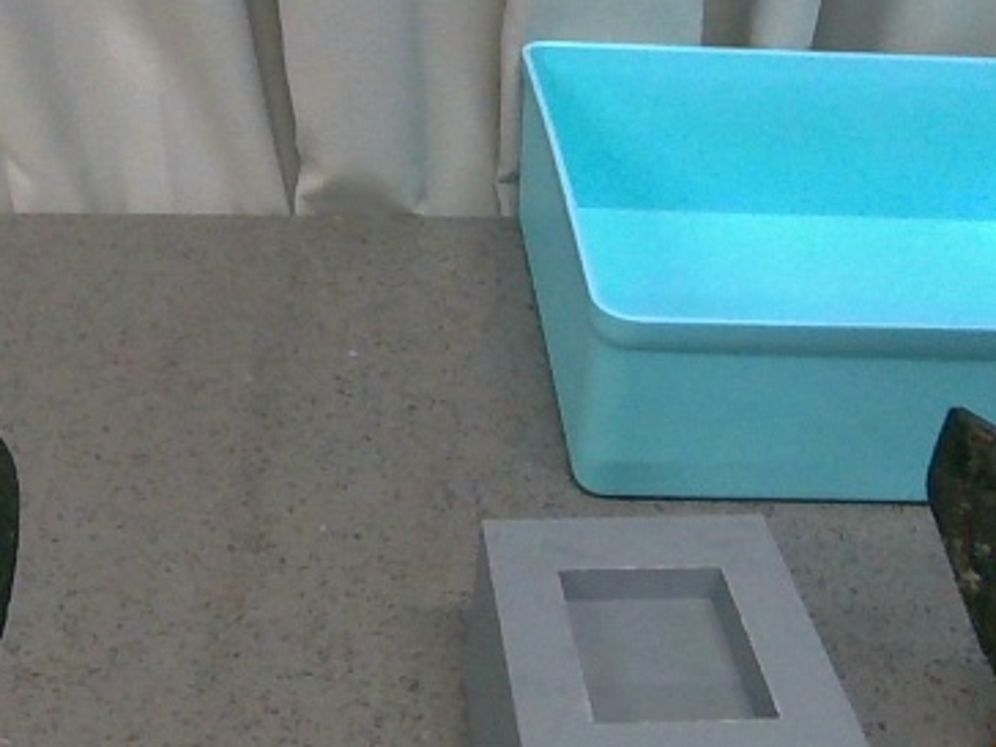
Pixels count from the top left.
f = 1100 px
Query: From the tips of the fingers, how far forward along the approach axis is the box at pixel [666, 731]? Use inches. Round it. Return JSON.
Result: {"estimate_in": 4}
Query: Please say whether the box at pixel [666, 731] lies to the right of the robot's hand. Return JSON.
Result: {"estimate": true}
